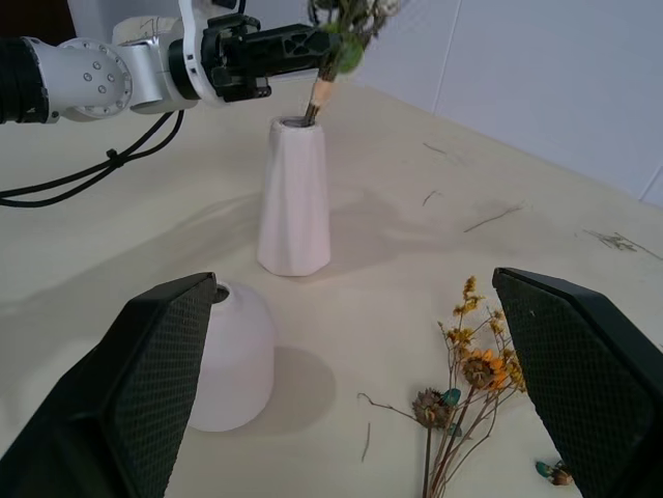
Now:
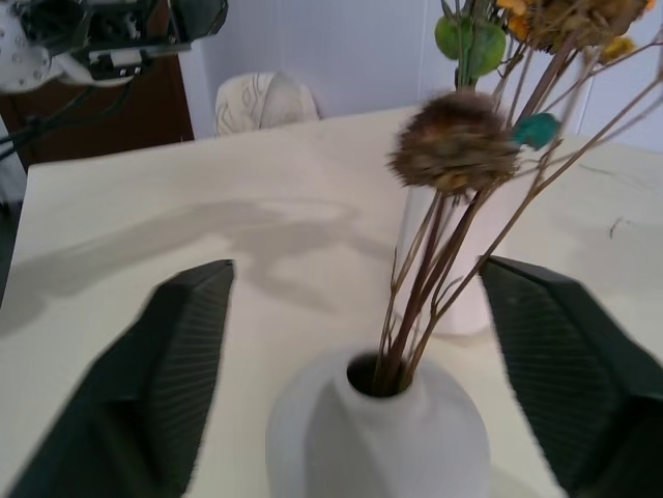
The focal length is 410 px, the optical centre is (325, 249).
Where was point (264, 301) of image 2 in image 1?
[156, 252]
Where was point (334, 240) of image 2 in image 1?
[216, 202]
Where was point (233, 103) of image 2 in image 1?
hidden
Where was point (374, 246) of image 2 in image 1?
[247, 208]
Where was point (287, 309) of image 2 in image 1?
[174, 258]
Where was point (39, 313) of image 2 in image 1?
out of view
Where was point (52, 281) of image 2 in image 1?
out of view
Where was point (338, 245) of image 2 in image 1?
[219, 207]
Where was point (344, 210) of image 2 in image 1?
[227, 176]
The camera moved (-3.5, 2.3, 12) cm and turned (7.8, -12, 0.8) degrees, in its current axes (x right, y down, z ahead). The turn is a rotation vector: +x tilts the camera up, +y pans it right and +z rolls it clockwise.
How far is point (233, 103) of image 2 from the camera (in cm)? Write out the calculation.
Match in image 1: hidden, so can't triangulate
Depth by eye ≈ 126.3 cm
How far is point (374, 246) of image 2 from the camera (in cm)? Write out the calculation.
Match in image 1: (247, 208)
Lens distortion: small
Without the rotation = (247, 208) rotated by (-7.8, 12, -0.8) degrees = (334, 265)
Disparity in x = 334 - 374 = -40 px
Pixels from centre = 334 - 325 = 9 px
Depth = (focal length * move right - pixels from centre * move ahead) / disparity = (410 * (-3.5) - 9 * 12) / (-40) = (-1435 - 108) / (-40) = -1543 / (-40) = 38.6 cm
